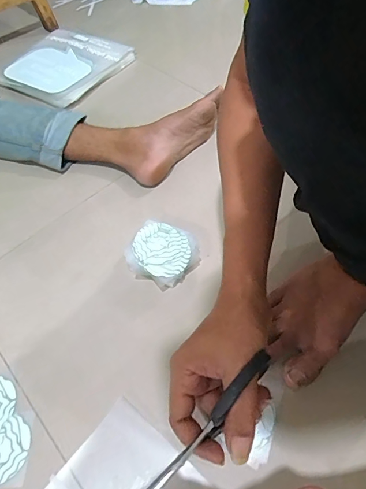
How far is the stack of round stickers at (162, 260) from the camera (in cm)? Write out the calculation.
Opposite edges: (134, 235), (192, 270)
Actual size ≈ 10.2 cm
Size in pixels = √((192 - 134)² + (270 - 235)²) = 68 px
Focal length ≈ 380 px
Distance = focal length · actual size / size in pixels = 380 · 10.2 / 68 = 57.0 cm
